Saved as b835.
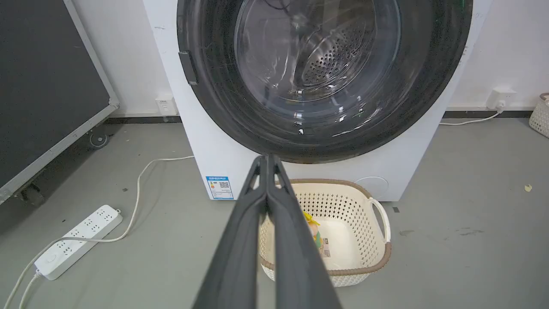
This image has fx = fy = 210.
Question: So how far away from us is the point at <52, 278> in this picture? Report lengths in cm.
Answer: 55.3 centimeters.

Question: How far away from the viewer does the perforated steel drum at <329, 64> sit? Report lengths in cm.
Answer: 44.6 centimeters.

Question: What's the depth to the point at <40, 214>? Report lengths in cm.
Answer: 74.6 centimeters.

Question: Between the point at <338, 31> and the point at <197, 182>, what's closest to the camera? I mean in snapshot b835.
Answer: The point at <338, 31>.

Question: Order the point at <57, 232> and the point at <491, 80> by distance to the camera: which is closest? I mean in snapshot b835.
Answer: The point at <57, 232>.

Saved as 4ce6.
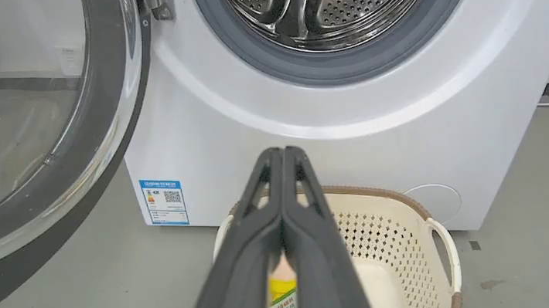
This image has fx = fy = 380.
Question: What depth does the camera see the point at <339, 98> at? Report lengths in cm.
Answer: 53.2 centimeters.

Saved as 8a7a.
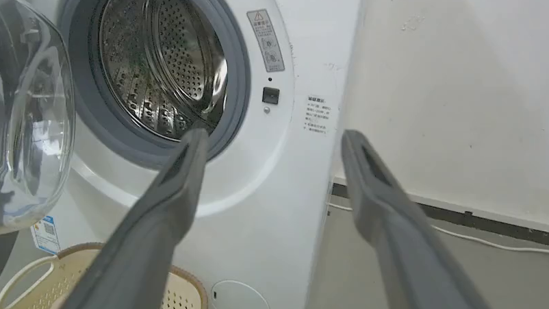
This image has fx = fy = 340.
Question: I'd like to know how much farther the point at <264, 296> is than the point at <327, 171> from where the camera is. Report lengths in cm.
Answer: 14.7 centimeters.

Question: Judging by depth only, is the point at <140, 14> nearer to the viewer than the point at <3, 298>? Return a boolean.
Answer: False

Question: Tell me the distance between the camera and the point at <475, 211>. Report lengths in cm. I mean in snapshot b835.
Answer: 63.5 centimeters.

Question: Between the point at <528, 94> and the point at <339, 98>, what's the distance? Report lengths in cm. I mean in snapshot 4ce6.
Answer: 25.5 centimeters.

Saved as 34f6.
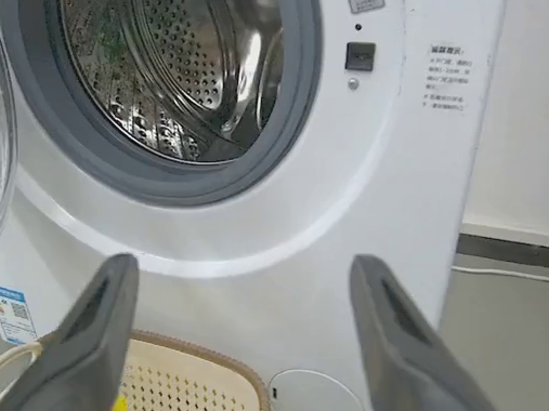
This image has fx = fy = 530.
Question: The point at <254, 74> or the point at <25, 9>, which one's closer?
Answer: The point at <25, 9>.

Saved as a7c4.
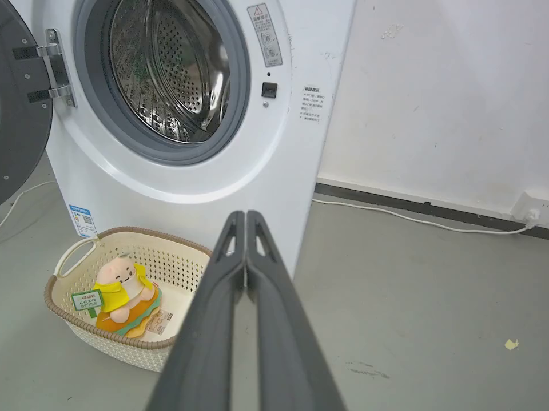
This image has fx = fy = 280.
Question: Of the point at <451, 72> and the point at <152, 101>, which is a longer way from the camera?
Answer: The point at <451, 72>.

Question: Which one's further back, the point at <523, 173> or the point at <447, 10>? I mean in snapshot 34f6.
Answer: The point at <523, 173>.

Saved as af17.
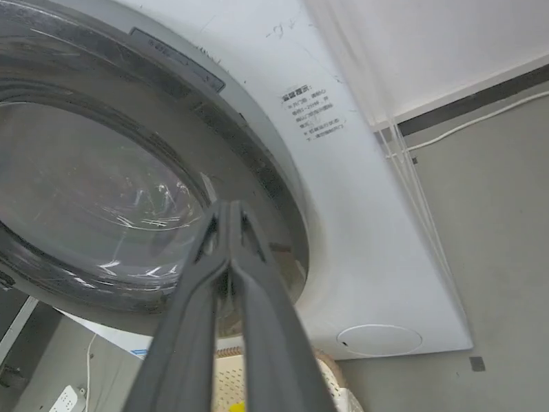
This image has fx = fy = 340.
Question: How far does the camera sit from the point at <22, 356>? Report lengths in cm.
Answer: 121.0 centimeters.

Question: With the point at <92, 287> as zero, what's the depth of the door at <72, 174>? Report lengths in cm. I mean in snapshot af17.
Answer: -10.3 centimeters.

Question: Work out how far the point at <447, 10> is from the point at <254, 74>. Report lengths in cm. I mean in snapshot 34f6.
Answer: 50.1 centimeters.

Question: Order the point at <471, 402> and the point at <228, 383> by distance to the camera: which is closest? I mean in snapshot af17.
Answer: The point at <471, 402>.

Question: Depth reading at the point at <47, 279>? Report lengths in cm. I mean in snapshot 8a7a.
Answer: 57.6 centimeters.

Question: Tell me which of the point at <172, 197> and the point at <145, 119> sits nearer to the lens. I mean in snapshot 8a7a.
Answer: The point at <172, 197>.

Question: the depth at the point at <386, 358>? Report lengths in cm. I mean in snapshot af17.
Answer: 58.6 centimeters.

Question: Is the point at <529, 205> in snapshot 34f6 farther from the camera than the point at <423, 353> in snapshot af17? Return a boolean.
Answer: True

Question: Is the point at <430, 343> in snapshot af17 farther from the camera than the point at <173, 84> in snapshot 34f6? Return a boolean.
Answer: False

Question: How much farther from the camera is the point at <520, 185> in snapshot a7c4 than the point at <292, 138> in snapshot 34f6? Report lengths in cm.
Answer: 45.2 centimeters.

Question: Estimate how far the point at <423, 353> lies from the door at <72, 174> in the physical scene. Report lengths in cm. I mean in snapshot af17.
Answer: 54.6 centimeters.

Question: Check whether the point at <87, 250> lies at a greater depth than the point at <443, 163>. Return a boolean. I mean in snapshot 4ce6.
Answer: True

